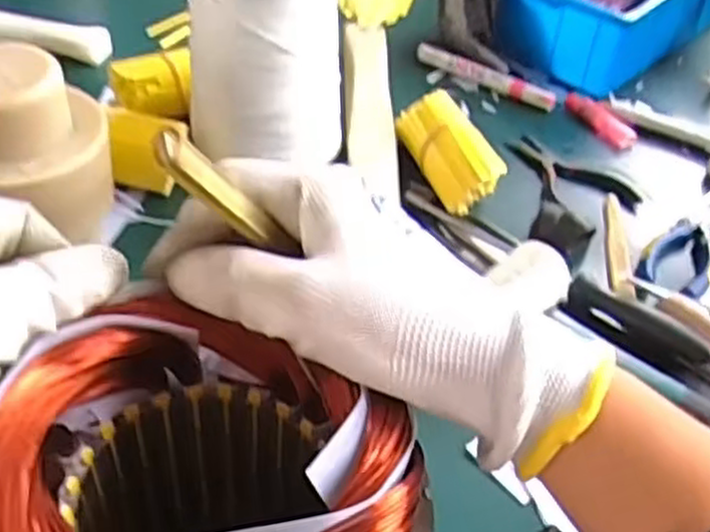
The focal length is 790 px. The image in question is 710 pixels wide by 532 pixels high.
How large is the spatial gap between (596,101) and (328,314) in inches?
23.50

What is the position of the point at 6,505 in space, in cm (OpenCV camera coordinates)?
(-9.5, 6.6, 21.4)

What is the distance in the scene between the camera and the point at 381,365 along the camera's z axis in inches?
9.52

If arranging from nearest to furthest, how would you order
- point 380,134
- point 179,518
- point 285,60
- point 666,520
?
point 666,520
point 179,518
point 285,60
point 380,134

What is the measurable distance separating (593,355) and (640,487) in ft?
0.140

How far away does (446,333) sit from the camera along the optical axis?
9.38 inches

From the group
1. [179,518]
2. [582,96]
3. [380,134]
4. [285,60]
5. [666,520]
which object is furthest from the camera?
[582,96]

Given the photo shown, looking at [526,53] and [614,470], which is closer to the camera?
[614,470]

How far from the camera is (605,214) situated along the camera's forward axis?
0.642 meters

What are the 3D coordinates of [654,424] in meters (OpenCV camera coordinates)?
(0.091, 0.048, 0.234)

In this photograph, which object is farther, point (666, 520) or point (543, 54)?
point (543, 54)

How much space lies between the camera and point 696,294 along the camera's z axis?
0.572 m

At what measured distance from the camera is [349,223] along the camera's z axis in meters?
0.256

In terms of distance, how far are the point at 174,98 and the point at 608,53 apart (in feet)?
1.275

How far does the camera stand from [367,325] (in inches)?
9.39

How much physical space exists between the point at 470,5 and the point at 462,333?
2.040ft

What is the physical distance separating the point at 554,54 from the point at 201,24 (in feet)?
1.207

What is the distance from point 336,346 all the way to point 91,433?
0.333 feet

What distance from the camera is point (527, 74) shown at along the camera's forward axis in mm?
822

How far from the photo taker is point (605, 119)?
0.738m

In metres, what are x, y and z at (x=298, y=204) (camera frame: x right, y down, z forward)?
(-0.019, -0.020, 0.267)

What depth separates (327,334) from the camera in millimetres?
241

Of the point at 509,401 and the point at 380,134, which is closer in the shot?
the point at 509,401
